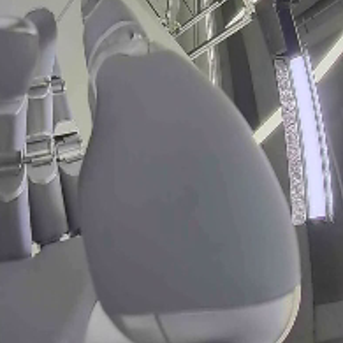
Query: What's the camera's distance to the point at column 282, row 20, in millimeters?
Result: About 612 millimeters
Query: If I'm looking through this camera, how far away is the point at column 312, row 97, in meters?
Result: About 0.580 meters
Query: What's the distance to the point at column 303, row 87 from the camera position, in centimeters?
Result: About 59.2 centimeters
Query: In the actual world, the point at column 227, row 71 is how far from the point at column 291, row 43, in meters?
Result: About 1.831 meters
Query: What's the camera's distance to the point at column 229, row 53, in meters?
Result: About 2.406 meters
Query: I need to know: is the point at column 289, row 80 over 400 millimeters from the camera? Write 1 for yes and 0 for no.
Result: 1
